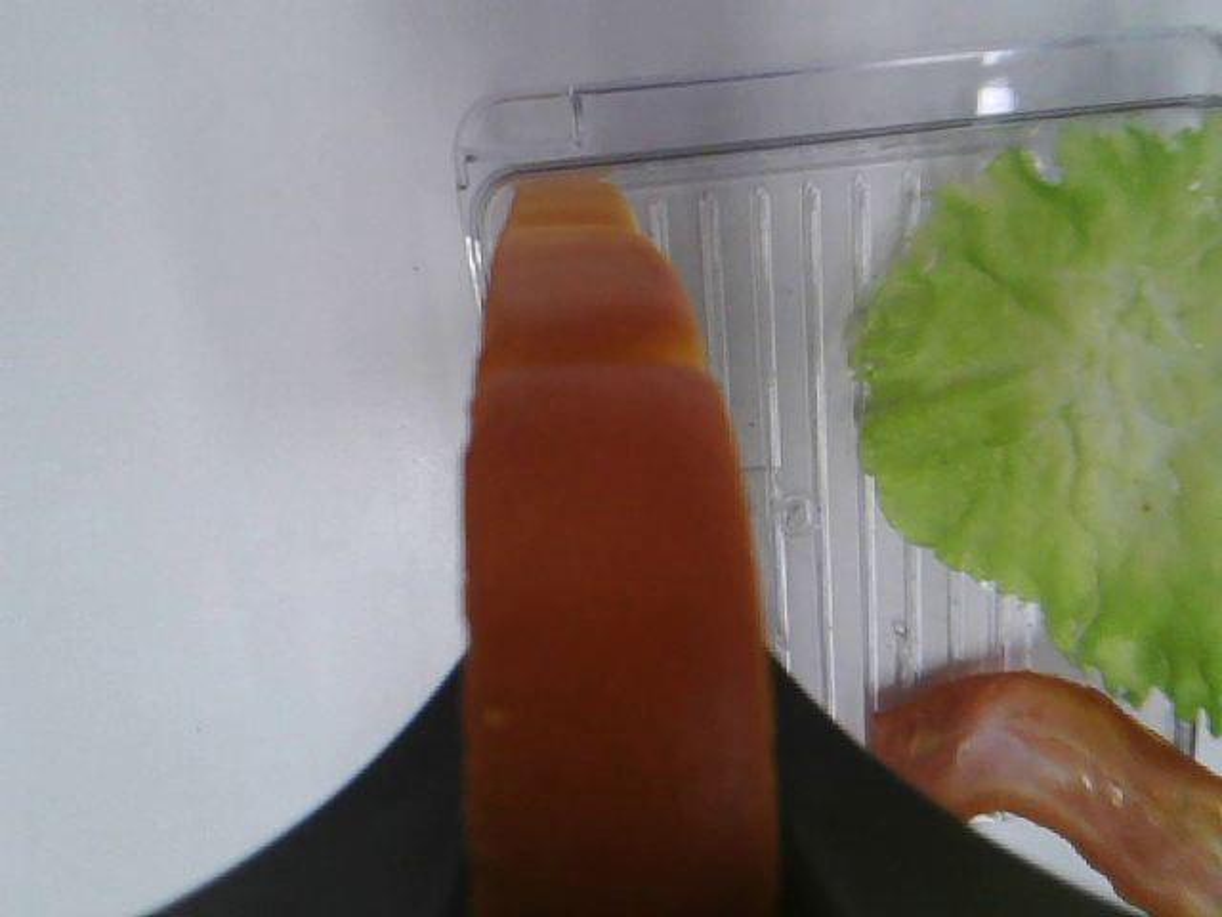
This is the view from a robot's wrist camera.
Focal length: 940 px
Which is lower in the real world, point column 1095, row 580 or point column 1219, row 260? point column 1095, row 580
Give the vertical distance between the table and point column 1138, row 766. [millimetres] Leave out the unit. 39
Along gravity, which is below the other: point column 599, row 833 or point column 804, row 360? point column 804, row 360
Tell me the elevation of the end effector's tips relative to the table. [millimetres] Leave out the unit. 98
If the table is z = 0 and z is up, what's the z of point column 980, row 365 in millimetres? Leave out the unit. 16
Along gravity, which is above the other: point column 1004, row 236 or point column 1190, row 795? point column 1190, row 795
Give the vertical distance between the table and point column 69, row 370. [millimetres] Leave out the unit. 0
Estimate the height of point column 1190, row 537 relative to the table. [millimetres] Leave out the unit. 47
